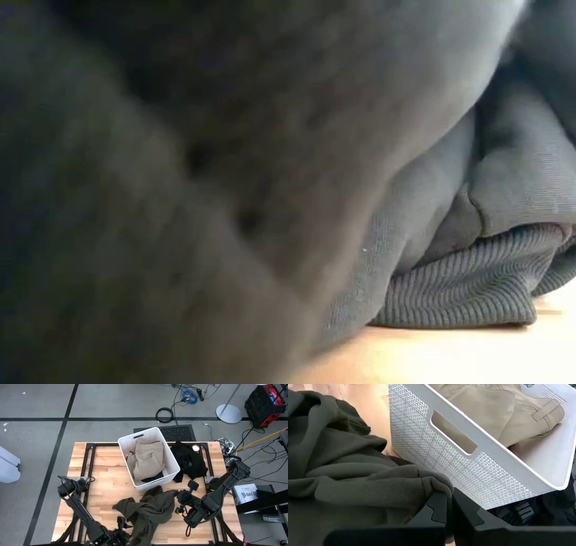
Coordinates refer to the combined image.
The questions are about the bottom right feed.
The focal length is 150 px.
In terms of distance from the camera, does the olive garment at (433, 485) exceed the surface at (522, 435)?
1: No
2: Yes
1
How far away does the surface at (484, 394) sit from the point where this was shot?
1: 14.6 cm
2: 59.6 cm
3: 29.5 cm
3
need distance the surface at (384, 419) to the olive garment at (433, 485)
1: 23.6 cm
2: 38.6 cm
2
Can you see whether the surface at (384, 419) or the surface at (445, 453) is farther from the camera?
1: the surface at (445, 453)
2: the surface at (384, 419)
2
How big is the depth gap between the surface at (340, 389) and the surface at (496, 416)?
1: 1.7 cm
2: 16.3 cm
3: 7.7 cm
4: 3.7 cm
2
